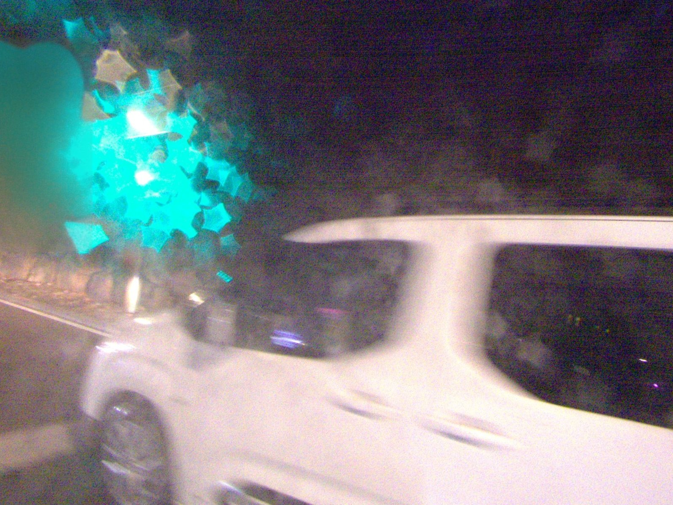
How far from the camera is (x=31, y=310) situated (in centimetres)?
792

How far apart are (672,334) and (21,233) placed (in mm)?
13708

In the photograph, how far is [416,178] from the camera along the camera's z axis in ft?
33.5

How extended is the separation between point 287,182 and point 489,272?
1020cm

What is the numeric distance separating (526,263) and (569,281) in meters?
0.15

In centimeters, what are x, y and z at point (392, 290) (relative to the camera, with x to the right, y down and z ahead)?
(25, 16, 186)

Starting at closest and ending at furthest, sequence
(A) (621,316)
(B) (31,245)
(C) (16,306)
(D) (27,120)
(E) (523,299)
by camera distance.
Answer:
1. (A) (621,316)
2. (E) (523,299)
3. (C) (16,306)
4. (B) (31,245)
5. (D) (27,120)

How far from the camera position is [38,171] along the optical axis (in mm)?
22726

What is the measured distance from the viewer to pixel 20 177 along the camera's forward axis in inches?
791

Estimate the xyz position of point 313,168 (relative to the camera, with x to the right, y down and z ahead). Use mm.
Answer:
(-683, -2329, 12138)

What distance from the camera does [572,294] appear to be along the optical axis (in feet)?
4.43

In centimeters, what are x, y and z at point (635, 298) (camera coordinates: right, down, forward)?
(95, 14, 132)

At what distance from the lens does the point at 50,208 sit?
34.8 ft

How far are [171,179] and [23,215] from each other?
6078mm

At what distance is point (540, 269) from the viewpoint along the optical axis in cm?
141

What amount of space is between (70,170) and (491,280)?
20982 millimetres

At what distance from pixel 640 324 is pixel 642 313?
1.8 inches

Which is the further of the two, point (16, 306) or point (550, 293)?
point (16, 306)

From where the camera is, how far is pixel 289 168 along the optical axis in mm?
11693

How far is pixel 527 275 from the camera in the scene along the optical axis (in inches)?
57.8

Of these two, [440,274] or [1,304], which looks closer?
[440,274]

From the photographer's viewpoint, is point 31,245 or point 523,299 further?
point 31,245

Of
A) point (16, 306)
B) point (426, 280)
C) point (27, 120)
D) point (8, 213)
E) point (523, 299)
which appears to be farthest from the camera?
point (27, 120)
